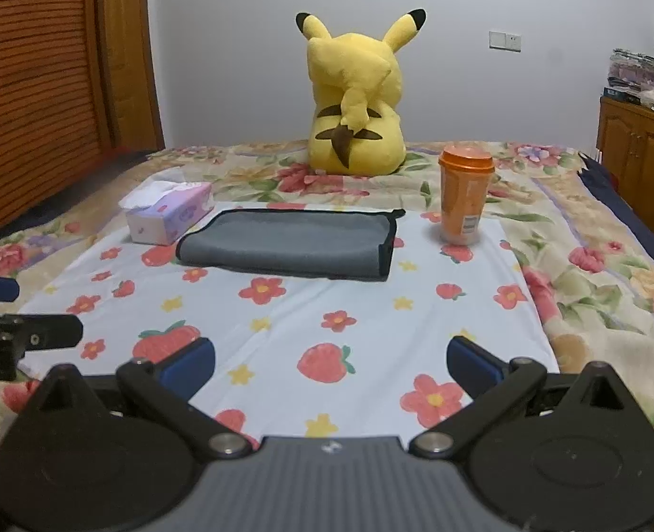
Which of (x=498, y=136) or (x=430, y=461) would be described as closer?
(x=430, y=461)

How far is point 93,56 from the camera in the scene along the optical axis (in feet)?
2.53

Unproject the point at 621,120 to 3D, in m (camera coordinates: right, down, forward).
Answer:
(1.424, -0.692, 1.140)

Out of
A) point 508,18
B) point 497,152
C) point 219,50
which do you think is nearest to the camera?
point 497,152

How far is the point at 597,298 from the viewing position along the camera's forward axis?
382 mm

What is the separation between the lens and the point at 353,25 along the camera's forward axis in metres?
1.44

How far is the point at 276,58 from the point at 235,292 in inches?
63.95

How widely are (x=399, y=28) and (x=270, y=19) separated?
1099mm

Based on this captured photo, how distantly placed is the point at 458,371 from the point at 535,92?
1.88 metres

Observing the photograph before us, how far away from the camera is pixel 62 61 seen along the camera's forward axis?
2.203ft

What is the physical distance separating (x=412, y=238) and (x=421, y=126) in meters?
1.37

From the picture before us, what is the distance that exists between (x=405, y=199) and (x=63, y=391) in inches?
26.47

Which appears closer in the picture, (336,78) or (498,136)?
(336,78)

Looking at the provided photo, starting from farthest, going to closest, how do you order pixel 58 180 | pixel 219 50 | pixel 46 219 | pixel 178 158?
pixel 219 50 > pixel 178 158 > pixel 58 180 > pixel 46 219

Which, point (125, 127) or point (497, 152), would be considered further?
point (125, 127)

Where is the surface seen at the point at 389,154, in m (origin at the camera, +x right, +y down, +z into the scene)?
(0.148, -0.262, 0.794)

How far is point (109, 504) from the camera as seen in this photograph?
0.117ft

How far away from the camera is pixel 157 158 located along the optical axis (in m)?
1.01

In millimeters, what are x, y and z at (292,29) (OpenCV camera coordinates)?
(-180, -1201, 1494)

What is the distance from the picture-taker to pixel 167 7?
1483mm

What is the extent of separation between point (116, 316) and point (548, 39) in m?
2.01

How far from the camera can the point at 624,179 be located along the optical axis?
1190mm

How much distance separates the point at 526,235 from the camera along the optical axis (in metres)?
0.53
